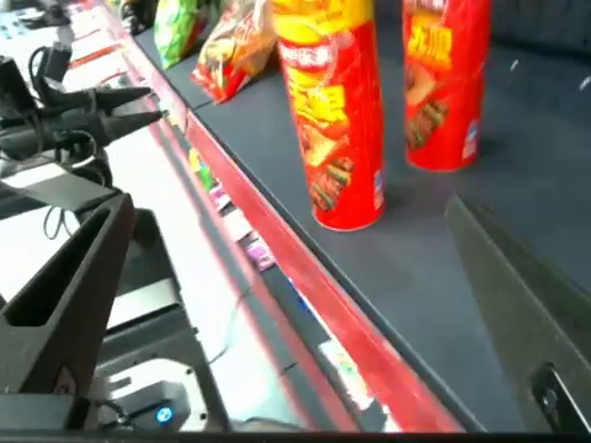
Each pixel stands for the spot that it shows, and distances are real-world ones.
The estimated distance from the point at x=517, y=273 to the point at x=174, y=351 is 48.2 centimeters.
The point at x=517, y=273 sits 9.4 centimeters from the camera.
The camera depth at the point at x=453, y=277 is 31.1 centimeters.
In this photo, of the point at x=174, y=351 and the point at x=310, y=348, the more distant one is the point at x=310, y=348.
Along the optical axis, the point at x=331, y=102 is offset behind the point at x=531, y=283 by 19.1 centimeters.
